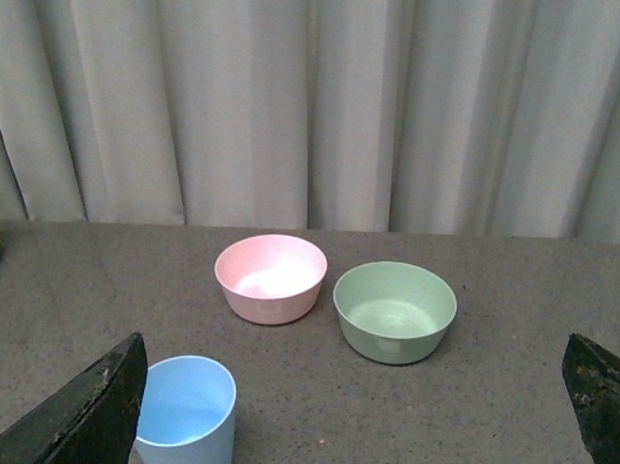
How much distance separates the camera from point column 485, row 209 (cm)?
72.9 centimetres

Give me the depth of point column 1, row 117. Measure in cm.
61.5 centimetres

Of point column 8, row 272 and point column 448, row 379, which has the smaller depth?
Point column 448, row 379

